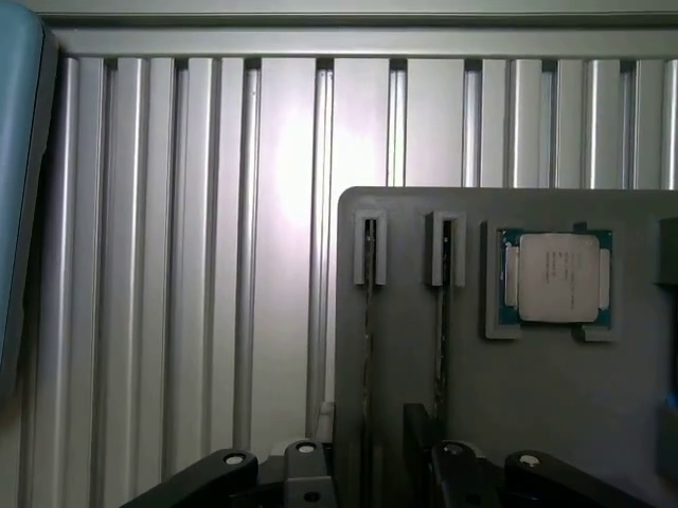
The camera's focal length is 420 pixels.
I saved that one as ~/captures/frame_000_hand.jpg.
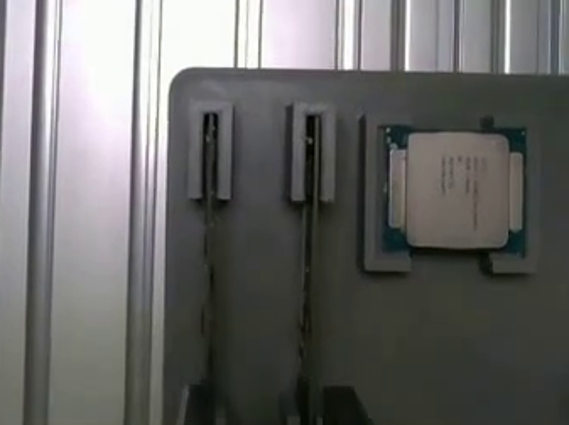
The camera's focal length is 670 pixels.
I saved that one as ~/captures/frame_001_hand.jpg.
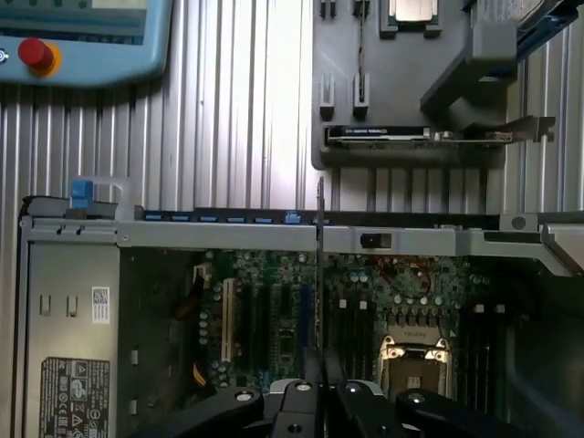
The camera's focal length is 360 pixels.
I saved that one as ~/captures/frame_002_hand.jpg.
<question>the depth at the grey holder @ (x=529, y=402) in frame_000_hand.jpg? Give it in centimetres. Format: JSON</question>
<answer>{"result_cm": 20.9}</answer>
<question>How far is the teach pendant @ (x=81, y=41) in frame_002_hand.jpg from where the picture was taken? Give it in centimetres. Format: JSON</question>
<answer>{"result_cm": 38.6}</answer>
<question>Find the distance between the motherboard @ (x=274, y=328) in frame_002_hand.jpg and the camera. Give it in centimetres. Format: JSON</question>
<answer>{"result_cm": 38.7}</answer>
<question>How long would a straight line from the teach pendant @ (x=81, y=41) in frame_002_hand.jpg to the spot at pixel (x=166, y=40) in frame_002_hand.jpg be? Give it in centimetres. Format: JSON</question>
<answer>{"result_cm": 9.3}</answer>
